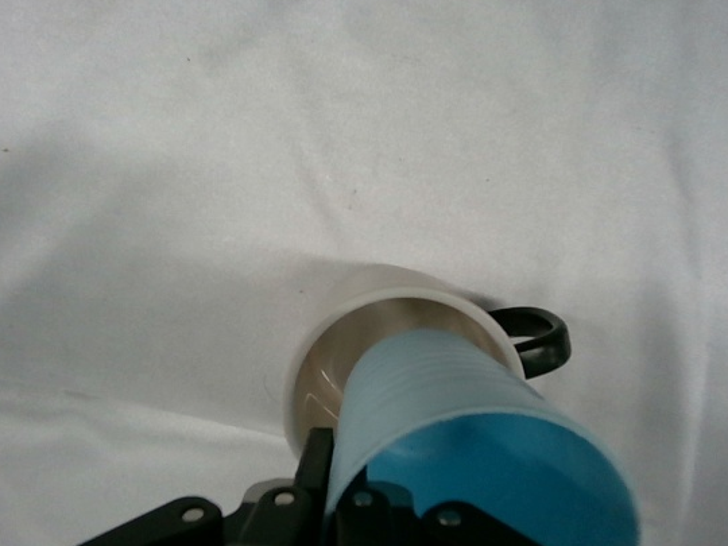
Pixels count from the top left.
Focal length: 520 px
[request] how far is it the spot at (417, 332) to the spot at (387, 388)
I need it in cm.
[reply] 6.3 cm
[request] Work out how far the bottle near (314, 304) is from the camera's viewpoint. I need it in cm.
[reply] Not in the image
